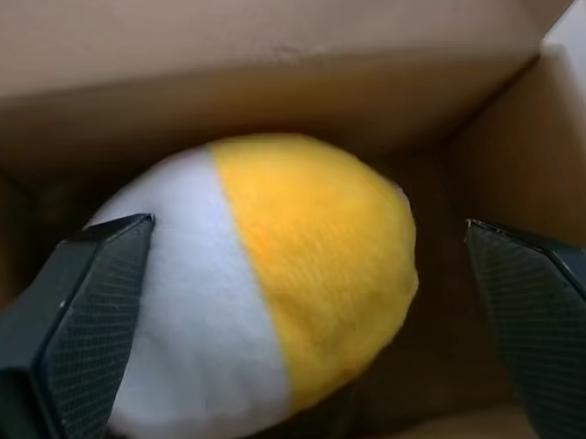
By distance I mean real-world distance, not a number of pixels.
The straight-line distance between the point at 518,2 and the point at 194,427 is 12 cm.
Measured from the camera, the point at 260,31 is 10 cm away.
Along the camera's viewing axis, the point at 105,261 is 7 cm out.
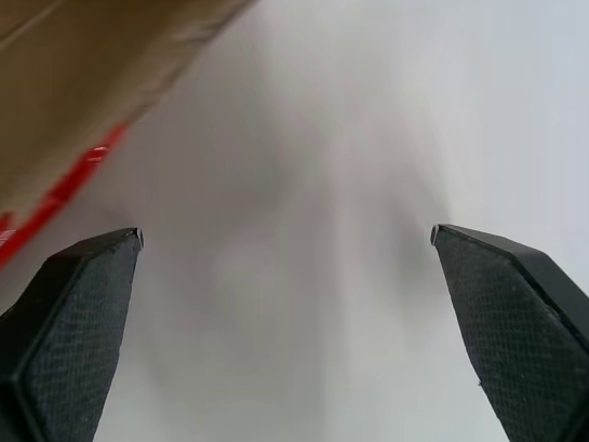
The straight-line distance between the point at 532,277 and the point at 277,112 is 8 cm.
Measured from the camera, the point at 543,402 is 7 cm away.
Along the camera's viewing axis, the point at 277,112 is 12 cm out.
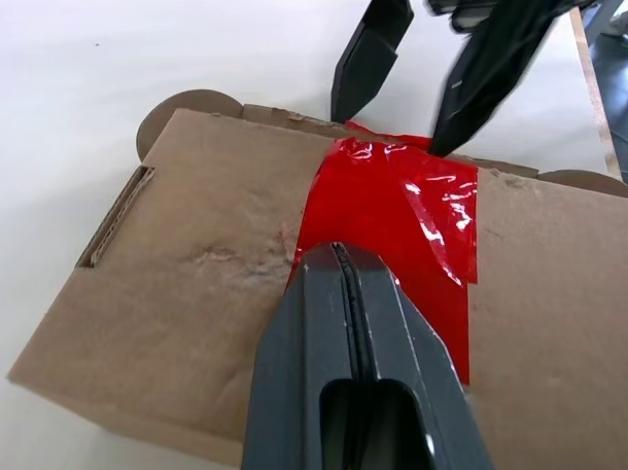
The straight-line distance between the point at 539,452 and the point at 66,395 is 10 cm.
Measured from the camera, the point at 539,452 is 8 cm away.
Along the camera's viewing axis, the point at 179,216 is 11 cm out.
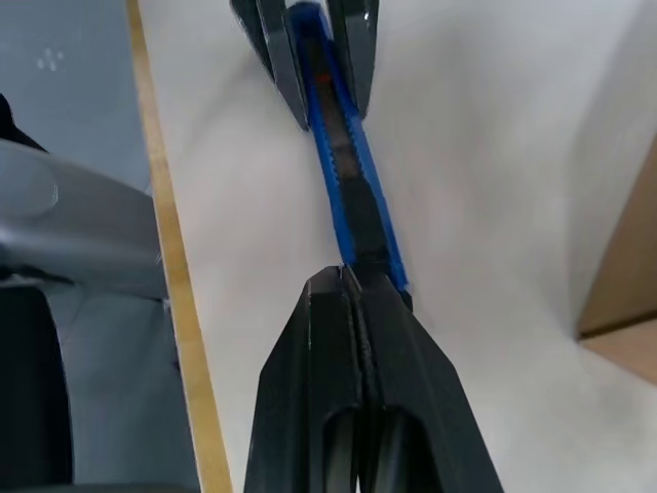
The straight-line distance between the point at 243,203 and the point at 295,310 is 7 cm.
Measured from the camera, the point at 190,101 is 16 cm away.
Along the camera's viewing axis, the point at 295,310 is 7 cm out.
